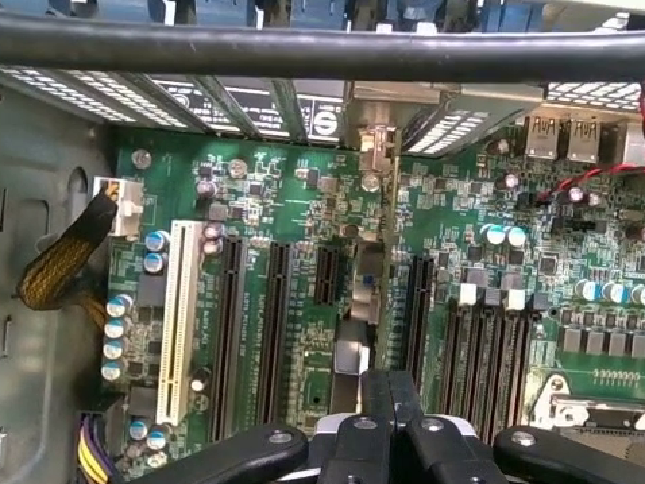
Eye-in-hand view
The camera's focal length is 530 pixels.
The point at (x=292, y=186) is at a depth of 0.234 m.
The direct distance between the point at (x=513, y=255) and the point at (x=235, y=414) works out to 0.141 m.
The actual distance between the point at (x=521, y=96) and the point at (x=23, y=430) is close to 0.200 m.
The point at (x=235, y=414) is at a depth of 0.233 m.
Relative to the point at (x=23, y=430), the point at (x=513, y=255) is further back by 0.036 m.
